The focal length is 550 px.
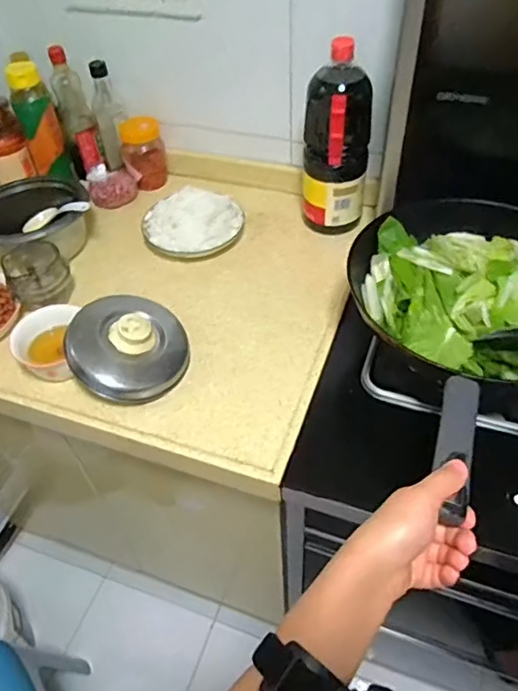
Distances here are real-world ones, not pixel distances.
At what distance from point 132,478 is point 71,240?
70.9cm

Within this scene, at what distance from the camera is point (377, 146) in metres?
0.91

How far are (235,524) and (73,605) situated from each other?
467 millimetres

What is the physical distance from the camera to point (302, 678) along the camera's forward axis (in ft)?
1.09

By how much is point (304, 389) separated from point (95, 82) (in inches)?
27.26

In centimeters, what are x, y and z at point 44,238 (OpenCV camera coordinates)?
(-33.8, -16.9, 86.9)

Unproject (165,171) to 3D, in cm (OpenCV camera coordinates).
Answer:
(-18.5, -34.5, 109.5)

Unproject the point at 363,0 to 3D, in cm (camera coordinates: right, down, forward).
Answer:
(14.9, -49.1, 78.6)

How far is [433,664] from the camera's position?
119.1cm

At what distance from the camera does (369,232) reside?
2.411 feet

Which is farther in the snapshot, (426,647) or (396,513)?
(426,647)

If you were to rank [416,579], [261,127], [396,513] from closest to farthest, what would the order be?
[396,513]
[416,579]
[261,127]

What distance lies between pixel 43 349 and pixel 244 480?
338 mm

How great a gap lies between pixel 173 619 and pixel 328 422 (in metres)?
0.80

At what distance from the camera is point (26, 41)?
3.345ft

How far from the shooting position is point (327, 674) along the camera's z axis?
0.34 metres

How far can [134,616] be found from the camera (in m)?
1.35

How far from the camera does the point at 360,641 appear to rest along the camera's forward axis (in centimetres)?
35.8

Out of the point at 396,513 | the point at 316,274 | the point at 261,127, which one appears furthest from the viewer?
the point at 261,127

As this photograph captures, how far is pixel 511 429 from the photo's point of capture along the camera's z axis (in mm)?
694

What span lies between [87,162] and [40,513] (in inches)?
34.92

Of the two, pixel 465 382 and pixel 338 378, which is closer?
pixel 465 382

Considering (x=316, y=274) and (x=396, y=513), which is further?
(x=316, y=274)
